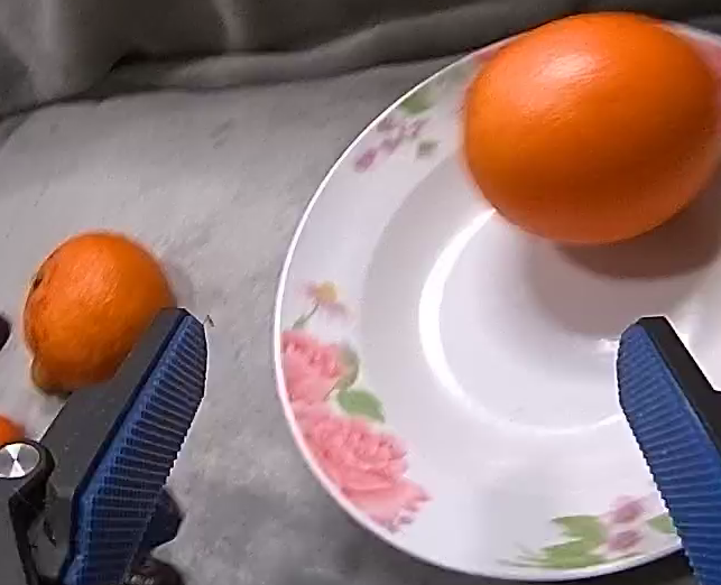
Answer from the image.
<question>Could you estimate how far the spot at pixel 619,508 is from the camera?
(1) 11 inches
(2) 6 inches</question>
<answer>2</answer>
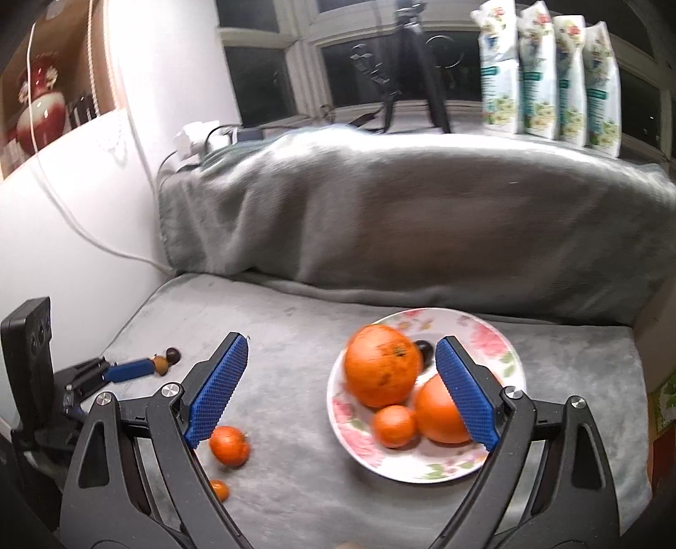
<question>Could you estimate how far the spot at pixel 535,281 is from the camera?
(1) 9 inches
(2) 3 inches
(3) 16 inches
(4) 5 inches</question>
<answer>1</answer>
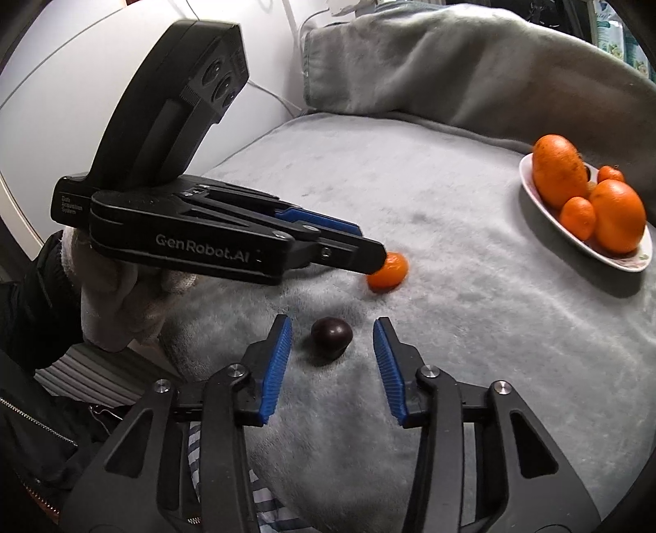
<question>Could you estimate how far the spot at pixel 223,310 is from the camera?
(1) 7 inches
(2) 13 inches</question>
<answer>1</answer>
